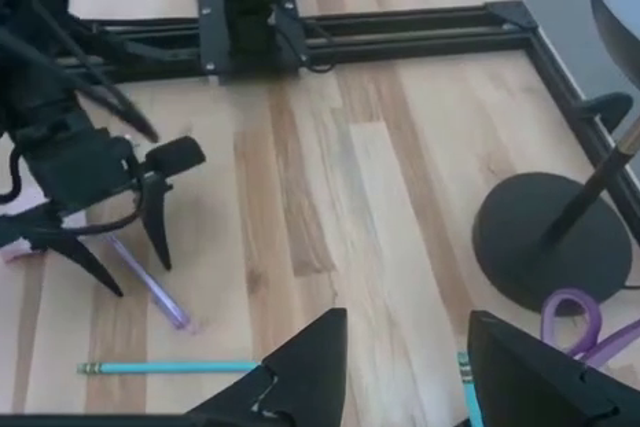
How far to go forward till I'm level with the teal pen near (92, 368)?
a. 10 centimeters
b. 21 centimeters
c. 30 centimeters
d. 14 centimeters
b. 21 centimeters
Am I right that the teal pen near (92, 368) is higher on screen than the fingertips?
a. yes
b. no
b. no
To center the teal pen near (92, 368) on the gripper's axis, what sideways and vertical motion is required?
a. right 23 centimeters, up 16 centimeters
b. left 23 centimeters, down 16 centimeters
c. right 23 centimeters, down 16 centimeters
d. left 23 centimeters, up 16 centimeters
b. left 23 centimeters, down 16 centimeters
